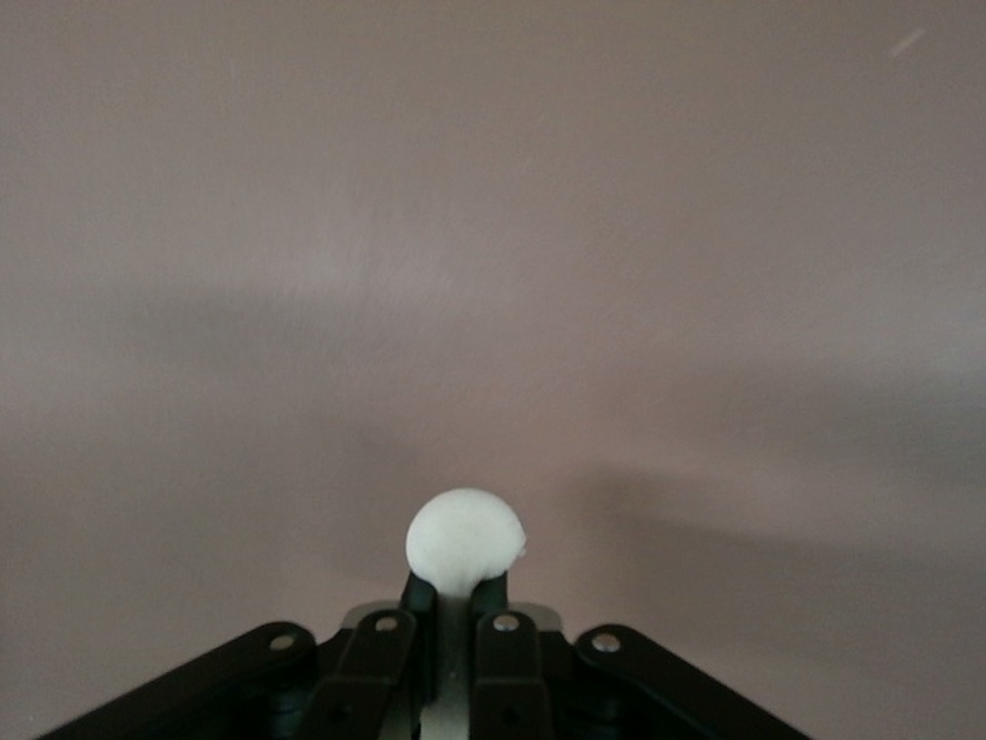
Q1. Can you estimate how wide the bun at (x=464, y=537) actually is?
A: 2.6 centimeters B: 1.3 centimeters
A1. A

